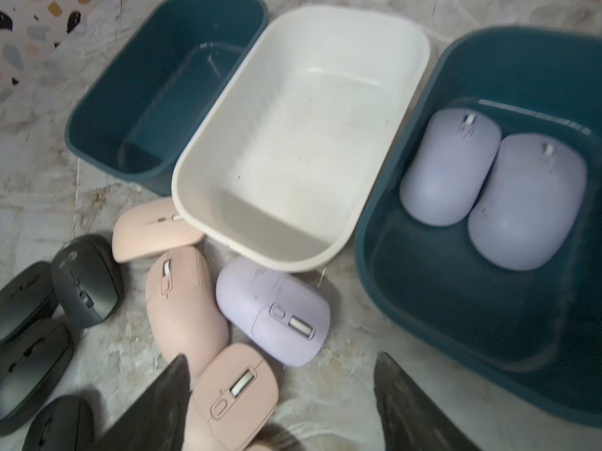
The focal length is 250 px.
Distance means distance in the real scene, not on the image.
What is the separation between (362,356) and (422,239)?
10.6 cm

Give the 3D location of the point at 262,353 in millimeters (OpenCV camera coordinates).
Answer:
(-34, 105, 221)

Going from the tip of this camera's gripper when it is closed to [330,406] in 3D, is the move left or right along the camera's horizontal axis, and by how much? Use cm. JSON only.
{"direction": "right", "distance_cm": 2.8}

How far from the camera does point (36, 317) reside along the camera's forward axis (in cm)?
24.1

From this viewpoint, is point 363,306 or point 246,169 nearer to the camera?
point 363,306

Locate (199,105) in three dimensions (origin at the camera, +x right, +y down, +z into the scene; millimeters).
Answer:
(-135, -148, 323)

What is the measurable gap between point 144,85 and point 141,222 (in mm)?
181

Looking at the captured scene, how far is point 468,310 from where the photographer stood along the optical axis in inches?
8.12

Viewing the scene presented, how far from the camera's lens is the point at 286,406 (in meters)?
0.205

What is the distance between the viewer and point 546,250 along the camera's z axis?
0.193m

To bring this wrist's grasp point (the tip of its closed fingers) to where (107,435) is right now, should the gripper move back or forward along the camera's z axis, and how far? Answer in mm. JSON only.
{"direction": "back", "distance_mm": 37}

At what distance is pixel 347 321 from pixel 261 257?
0.094 meters

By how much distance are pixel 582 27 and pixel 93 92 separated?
53.1 centimetres

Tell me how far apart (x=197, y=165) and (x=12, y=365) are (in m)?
0.242

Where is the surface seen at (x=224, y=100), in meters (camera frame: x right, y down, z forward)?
(-0.073, -0.109, 0.232)

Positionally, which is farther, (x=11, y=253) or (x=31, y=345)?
(x=11, y=253)

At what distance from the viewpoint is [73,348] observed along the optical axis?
9.31 inches

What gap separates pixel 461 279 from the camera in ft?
0.702

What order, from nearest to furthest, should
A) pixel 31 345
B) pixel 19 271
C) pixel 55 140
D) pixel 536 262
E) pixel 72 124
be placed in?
pixel 536 262 < pixel 31 345 < pixel 72 124 < pixel 19 271 < pixel 55 140

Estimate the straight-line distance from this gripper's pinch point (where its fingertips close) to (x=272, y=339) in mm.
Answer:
107

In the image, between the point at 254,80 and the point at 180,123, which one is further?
the point at 180,123

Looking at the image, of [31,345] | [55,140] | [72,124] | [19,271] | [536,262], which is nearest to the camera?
[536,262]

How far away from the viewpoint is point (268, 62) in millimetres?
262

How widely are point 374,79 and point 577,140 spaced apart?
185 millimetres

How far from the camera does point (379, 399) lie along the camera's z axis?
94mm

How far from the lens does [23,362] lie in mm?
215

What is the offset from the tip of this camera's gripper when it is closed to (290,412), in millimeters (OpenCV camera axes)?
(-3, 90, 108)
